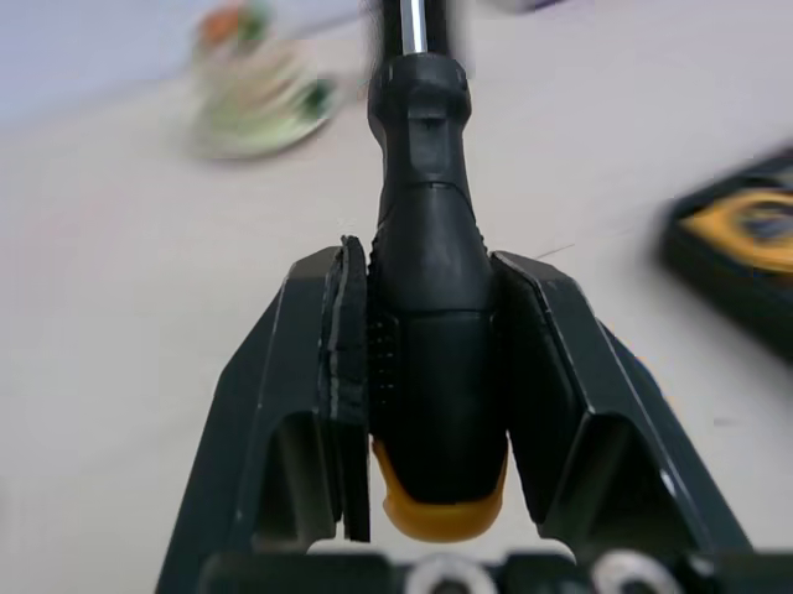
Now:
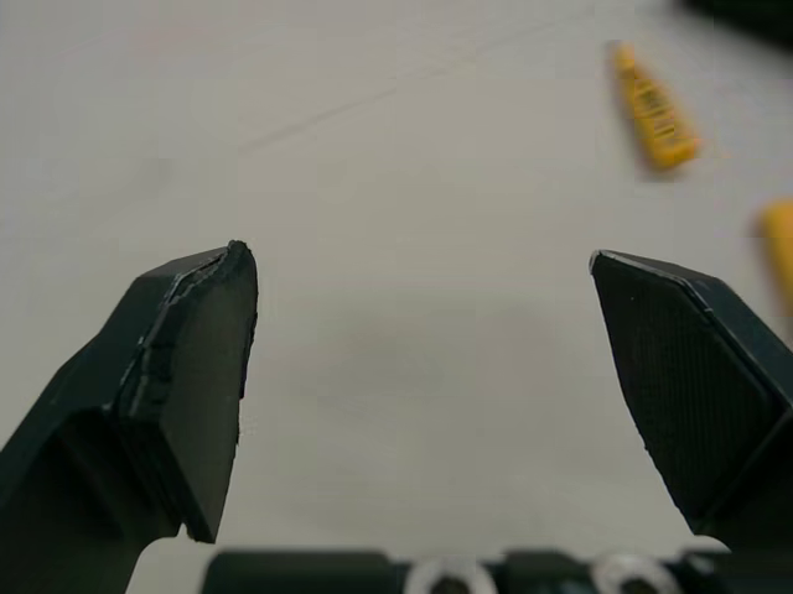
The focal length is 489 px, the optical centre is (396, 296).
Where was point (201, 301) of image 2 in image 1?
on the gripper
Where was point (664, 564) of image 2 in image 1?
on the gripper
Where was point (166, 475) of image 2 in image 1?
on the gripper
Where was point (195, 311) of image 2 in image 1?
on the gripper
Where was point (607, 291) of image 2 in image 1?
on the gripper
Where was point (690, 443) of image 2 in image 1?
on the gripper
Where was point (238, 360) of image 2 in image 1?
on the gripper
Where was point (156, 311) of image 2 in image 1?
on the gripper
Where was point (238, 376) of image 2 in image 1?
on the gripper
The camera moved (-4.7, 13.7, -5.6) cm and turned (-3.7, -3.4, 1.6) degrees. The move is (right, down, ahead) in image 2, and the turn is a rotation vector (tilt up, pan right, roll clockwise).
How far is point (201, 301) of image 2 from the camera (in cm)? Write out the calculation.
In image 1: it moves with the camera, so can't triangulate
Depth by eye ≈ 6.8 cm
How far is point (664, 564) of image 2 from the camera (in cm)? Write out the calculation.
In image 1: it moves with the camera, so can't triangulate
Depth by eye ≈ 5.5 cm
